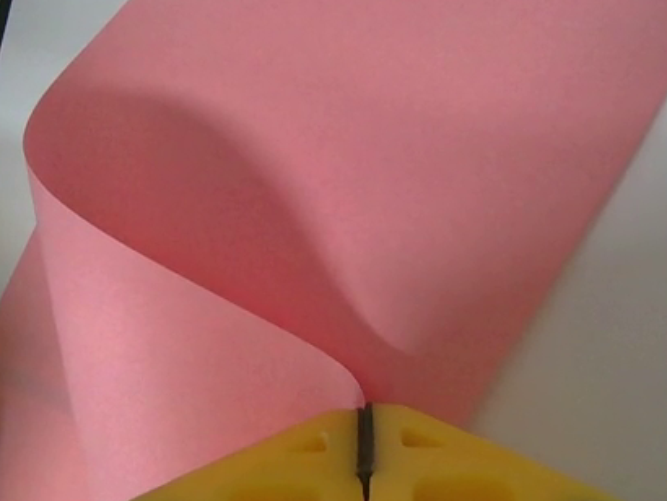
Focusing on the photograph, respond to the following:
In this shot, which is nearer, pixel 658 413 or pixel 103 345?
pixel 658 413

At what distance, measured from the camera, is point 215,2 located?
12.1 centimetres

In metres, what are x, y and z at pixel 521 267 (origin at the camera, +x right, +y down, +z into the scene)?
(0.030, 0.003, 0.101)

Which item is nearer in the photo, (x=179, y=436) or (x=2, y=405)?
(x=179, y=436)

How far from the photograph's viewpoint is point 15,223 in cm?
13.9

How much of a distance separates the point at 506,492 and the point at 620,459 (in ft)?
0.121

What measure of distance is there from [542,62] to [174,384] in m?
0.084

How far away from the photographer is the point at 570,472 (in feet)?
0.324

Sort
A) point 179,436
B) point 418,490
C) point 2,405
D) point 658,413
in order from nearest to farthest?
point 418,490 < point 658,413 < point 179,436 < point 2,405

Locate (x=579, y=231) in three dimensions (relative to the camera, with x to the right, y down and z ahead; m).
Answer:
(0.038, -0.003, 0.098)

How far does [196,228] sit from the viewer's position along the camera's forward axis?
121 millimetres

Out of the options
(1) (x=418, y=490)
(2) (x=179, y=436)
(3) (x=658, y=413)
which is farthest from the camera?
(2) (x=179, y=436)

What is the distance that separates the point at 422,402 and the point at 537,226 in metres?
0.034

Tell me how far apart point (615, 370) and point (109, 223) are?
0.096 metres

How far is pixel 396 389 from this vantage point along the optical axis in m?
0.108

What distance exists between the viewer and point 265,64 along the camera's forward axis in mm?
117

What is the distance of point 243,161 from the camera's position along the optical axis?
11.8cm

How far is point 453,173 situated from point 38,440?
0.328 feet

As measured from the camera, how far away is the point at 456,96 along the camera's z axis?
10.4 cm

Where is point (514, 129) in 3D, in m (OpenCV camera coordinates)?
(0.029, -0.019, 0.101)

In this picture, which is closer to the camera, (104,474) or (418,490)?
(418,490)

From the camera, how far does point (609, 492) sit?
0.317 feet

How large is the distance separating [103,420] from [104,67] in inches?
2.75
